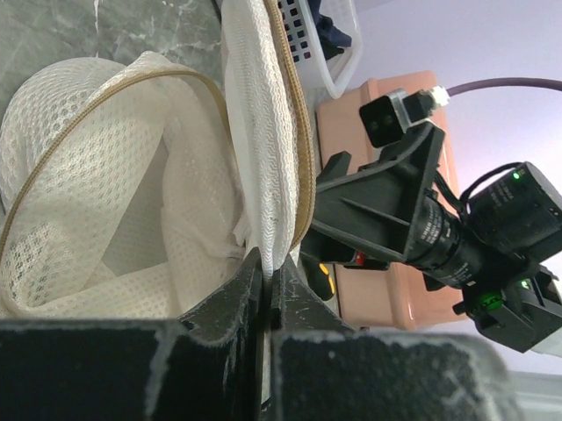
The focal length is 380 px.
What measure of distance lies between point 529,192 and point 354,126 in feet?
1.321

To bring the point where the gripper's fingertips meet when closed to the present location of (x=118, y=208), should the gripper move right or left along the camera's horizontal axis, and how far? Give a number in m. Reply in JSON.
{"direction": "left", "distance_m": 0.083}

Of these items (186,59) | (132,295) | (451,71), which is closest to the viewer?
(132,295)

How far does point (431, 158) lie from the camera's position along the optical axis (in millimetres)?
249

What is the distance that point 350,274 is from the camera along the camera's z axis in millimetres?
624

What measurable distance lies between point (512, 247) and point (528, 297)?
0.178ft

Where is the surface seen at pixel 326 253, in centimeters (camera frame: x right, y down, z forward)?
(3.7, 3.5, 30.7)

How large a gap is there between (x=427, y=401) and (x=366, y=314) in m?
0.607

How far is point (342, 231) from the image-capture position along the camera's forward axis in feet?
0.751

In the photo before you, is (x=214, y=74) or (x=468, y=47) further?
(x=468, y=47)

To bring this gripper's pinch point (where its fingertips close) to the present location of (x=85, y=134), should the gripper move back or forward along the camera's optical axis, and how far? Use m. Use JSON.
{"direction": "forward", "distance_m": 0.034}

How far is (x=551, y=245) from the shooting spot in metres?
0.283

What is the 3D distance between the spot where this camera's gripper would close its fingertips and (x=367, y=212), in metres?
0.107

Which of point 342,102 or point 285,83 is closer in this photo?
point 285,83

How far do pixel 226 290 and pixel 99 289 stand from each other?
12.9 cm

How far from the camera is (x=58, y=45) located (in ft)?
0.734

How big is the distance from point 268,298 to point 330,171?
23.4 centimetres

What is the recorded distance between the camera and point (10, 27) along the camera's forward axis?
19.9 cm

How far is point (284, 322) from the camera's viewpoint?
0.077 meters

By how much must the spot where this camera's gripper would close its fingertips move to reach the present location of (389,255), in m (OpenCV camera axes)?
(0.071, 0.010, 0.084)

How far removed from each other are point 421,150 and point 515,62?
0.655 m

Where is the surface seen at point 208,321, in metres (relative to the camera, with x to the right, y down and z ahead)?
(-0.015, 0.023, 0.079)

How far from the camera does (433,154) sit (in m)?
0.251

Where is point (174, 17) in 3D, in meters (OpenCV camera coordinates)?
(-0.095, -0.171, 0.338)

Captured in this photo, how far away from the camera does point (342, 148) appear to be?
64.8 cm

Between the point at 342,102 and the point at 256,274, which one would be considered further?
the point at 342,102

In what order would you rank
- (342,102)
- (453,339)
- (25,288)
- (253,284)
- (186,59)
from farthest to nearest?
(342,102), (186,59), (25,288), (253,284), (453,339)
